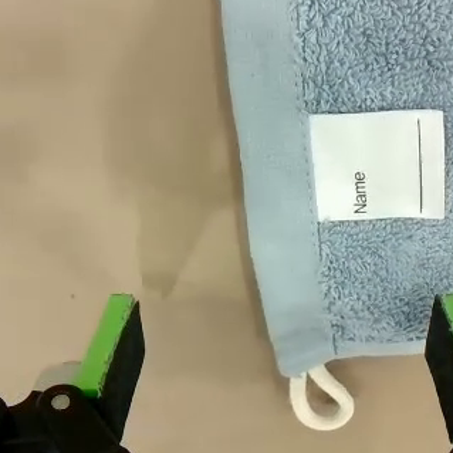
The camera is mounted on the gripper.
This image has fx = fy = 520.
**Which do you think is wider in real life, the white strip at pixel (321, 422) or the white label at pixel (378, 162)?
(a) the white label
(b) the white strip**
a

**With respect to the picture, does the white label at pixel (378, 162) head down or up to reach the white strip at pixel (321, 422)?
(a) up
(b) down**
b

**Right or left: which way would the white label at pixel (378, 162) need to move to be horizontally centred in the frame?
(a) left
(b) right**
a

